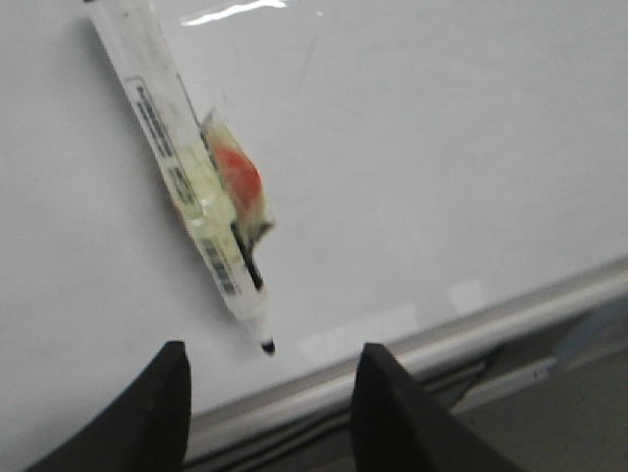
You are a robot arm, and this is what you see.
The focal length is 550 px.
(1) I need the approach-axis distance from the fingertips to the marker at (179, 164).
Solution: Roughly 5.3 cm ahead of the tips.
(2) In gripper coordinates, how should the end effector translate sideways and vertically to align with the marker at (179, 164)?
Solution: It's 2.5 cm to the left and 3.4 cm up.
